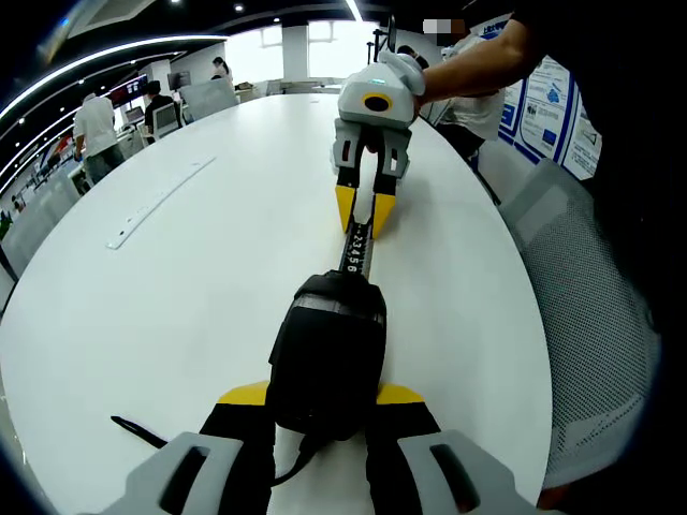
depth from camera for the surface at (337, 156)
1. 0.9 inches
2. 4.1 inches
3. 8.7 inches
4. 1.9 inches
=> 3
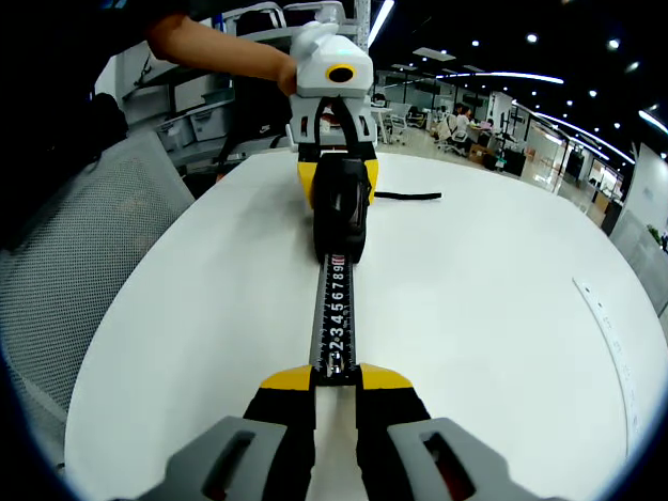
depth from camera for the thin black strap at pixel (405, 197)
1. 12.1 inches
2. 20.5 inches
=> 1
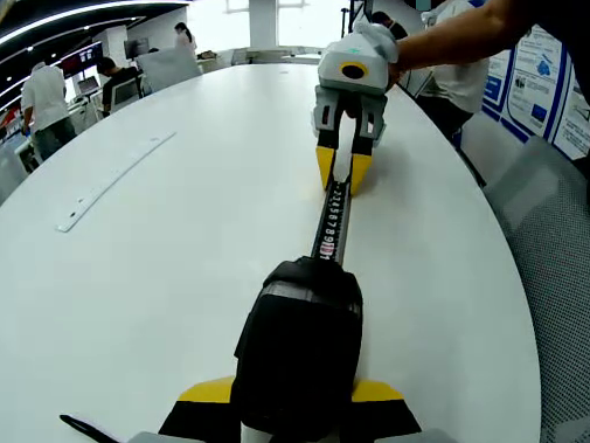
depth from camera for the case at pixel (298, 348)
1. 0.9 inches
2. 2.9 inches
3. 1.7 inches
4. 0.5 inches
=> 2
